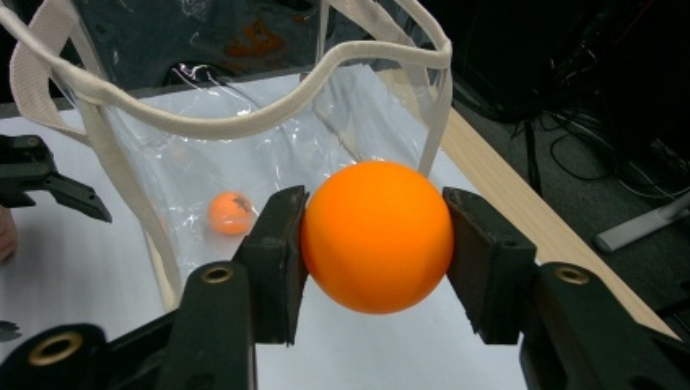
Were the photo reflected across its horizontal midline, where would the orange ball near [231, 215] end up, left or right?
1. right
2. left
2
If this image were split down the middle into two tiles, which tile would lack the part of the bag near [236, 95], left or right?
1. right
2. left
1
